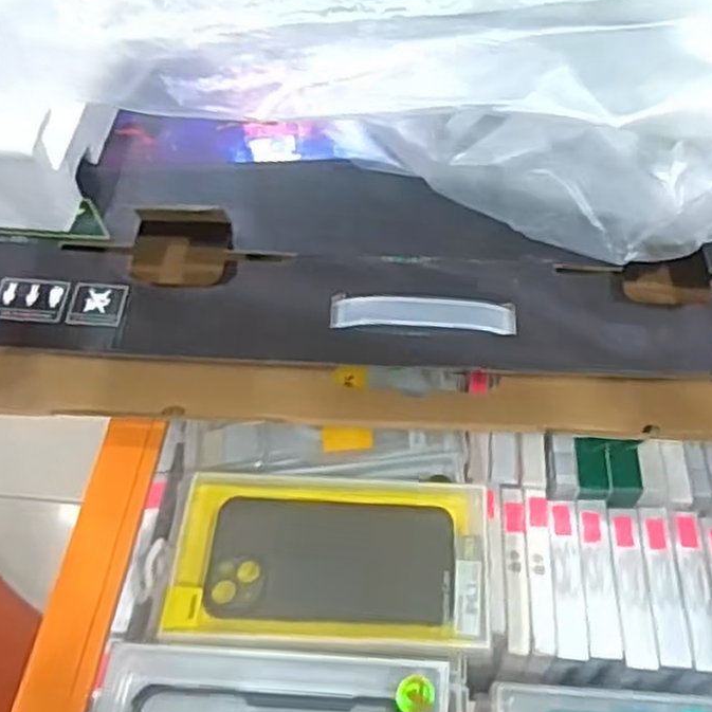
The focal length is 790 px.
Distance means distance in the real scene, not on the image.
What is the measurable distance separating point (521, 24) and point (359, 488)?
0.31 m

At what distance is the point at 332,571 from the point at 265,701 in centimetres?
7.9

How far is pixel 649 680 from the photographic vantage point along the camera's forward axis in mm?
529

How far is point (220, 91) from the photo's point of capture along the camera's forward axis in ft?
1.42

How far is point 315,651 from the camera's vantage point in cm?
47.9

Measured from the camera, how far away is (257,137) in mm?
564

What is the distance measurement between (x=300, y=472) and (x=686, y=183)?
31.0 cm

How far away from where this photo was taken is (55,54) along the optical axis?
47.8 centimetres

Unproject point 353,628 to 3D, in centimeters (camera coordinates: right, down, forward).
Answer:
(0.2, 15.7, 48.4)

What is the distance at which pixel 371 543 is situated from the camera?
0.51 metres

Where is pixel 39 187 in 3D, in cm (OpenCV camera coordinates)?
(-18.0, -9.9, 47.1)

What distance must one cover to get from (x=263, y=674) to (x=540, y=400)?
0.754 ft

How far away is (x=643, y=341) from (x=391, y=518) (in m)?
0.21

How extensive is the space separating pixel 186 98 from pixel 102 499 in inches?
9.32

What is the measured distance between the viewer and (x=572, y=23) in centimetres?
37.4

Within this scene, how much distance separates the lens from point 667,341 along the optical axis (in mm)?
548

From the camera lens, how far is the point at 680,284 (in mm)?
575

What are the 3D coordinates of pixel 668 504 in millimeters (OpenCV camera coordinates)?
(226, 104, 562)
